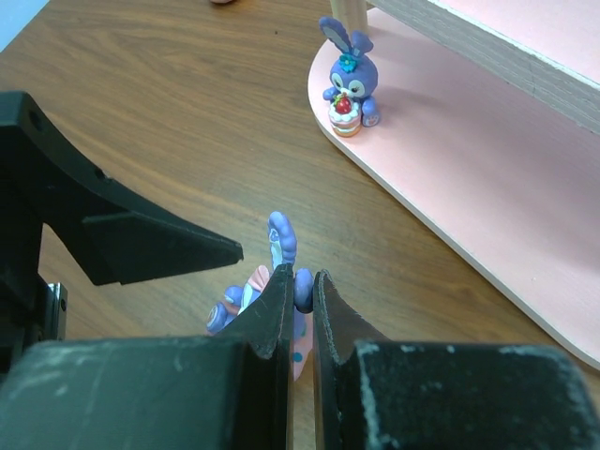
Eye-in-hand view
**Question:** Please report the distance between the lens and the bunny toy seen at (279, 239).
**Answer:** 142 mm.

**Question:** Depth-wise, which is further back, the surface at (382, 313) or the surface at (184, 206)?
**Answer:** The surface at (184, 206).

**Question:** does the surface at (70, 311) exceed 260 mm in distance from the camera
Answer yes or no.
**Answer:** Yes.

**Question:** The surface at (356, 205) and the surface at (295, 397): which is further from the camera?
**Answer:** The surface at (356, 205).

